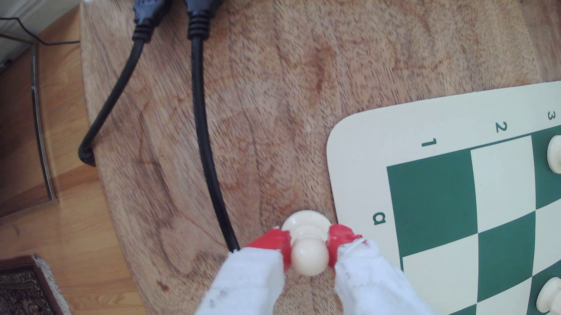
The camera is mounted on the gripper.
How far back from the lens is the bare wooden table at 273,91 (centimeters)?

12.8 centimeters

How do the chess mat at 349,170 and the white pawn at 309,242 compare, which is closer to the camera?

The white pawn

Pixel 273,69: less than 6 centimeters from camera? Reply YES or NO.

NO

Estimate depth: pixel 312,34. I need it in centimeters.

12.6 centimeters

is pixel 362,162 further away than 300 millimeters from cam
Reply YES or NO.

NO

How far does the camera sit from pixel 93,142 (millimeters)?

133 millimeters

